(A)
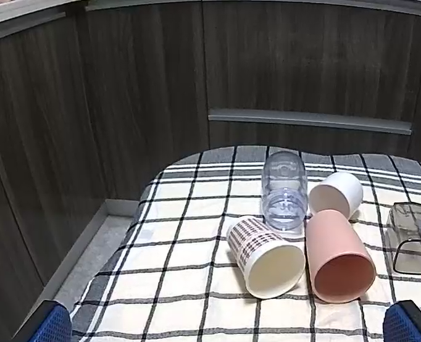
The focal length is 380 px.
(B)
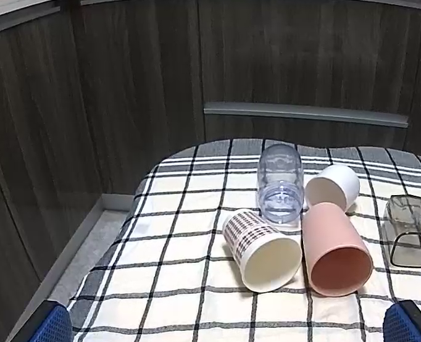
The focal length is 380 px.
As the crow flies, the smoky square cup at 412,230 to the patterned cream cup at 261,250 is 202mm.
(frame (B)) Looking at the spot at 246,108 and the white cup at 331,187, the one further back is the spot at 246,108.
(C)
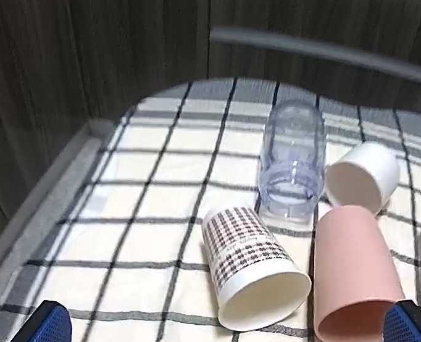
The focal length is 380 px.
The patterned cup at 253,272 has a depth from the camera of 257mm.
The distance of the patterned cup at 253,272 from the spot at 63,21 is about 897mm.
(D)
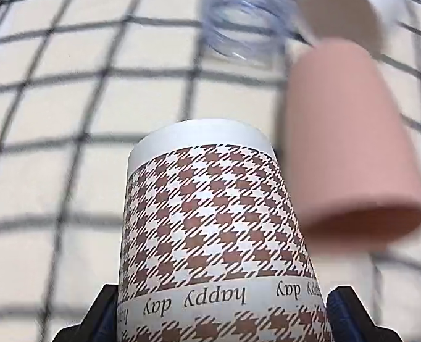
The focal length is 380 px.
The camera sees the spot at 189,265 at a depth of 87mm.
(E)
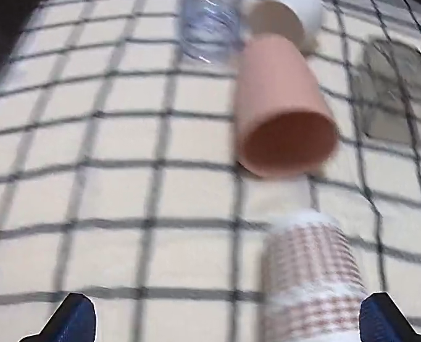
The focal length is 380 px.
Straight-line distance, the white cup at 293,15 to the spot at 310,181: 156mm.
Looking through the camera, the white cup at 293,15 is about 324mm away.
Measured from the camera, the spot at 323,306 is 180mm away.
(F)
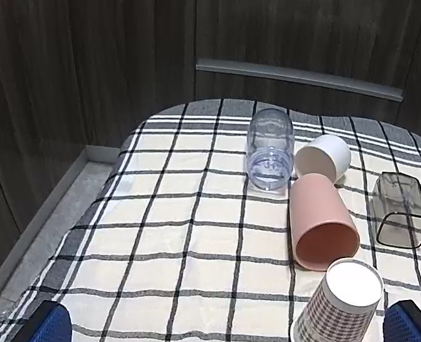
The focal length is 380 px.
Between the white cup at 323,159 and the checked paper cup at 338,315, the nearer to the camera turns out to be the checked paper cup.
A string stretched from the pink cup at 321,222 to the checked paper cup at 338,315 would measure 119mm.
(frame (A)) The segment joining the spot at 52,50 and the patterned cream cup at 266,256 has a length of 833mm.
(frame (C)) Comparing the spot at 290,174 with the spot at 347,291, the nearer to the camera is the spot at 347,291.
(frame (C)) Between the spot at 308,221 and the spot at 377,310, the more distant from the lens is the spot at 308,221.
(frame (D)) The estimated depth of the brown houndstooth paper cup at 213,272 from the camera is 85mm.
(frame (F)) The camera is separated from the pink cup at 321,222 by 377mm.
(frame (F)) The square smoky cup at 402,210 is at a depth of 418mm.
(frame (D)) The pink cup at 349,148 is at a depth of 158mm.
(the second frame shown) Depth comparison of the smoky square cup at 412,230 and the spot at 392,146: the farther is the spot at 392,146.
